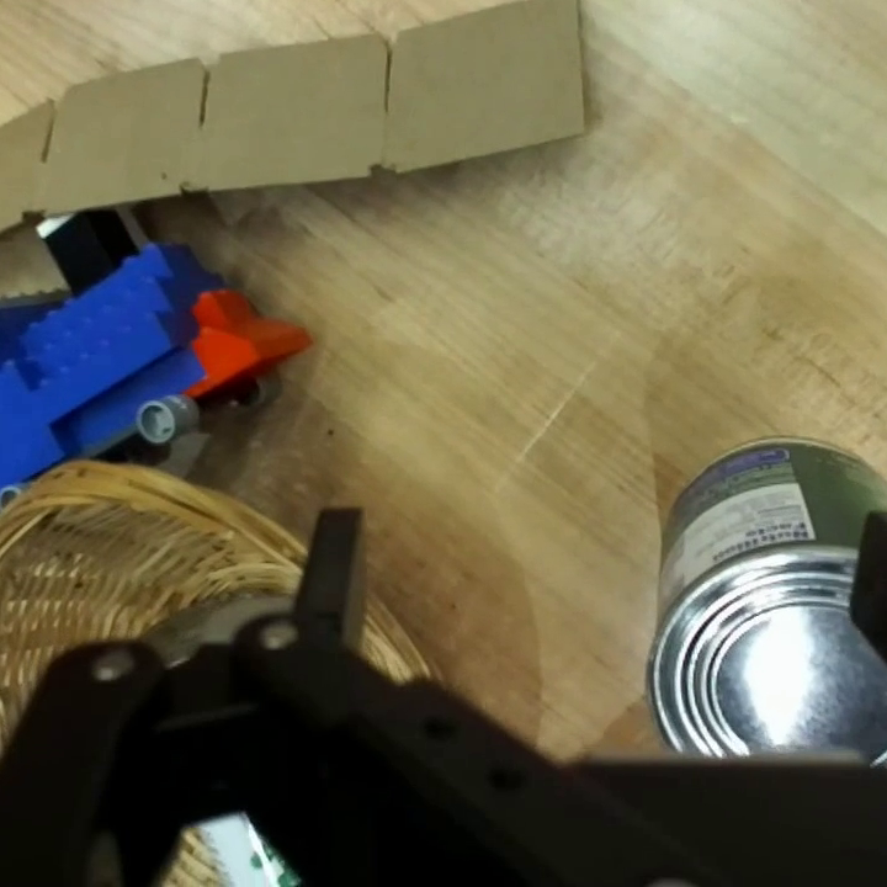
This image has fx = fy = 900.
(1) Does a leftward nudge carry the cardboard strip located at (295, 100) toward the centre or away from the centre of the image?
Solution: Away from the centre.
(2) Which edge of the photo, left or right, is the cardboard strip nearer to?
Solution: Left.
